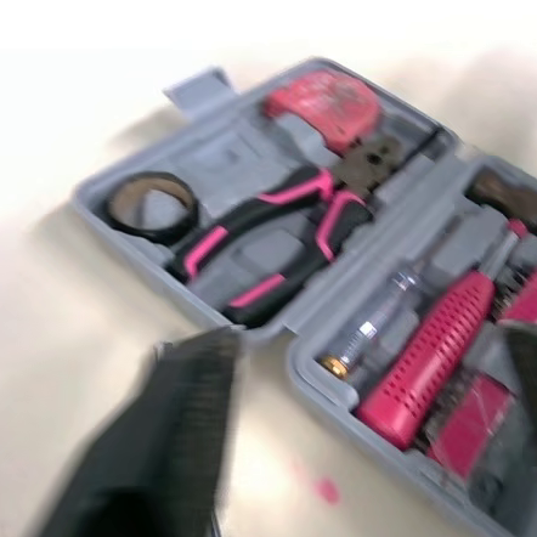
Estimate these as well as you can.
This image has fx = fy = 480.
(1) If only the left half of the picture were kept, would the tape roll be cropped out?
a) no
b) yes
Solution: a) no
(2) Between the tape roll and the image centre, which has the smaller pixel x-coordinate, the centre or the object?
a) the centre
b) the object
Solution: b) the object
